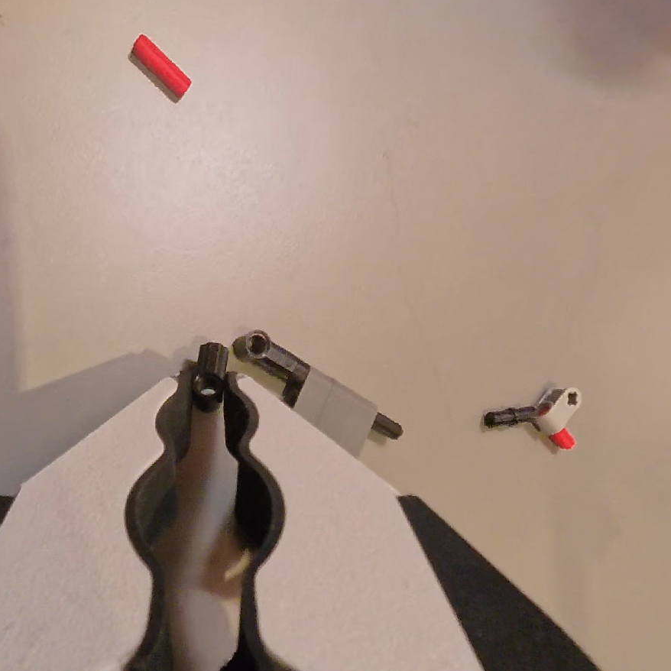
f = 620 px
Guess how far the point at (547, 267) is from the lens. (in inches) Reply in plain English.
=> Depth: 8.7 inches.
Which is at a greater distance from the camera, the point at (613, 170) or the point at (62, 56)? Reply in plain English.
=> My answer is the point at (613, 170).
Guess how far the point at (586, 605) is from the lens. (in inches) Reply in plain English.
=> Somewhere near 8.5 inches.
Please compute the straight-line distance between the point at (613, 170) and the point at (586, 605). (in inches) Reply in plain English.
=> I'd say 5.7 inches.
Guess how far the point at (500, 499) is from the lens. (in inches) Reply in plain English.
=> Approximately 8.0 inches.
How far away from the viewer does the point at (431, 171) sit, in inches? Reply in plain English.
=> Approximately 8.0 inches.
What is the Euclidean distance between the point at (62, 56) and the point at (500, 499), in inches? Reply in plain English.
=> 6.8 inches or so.
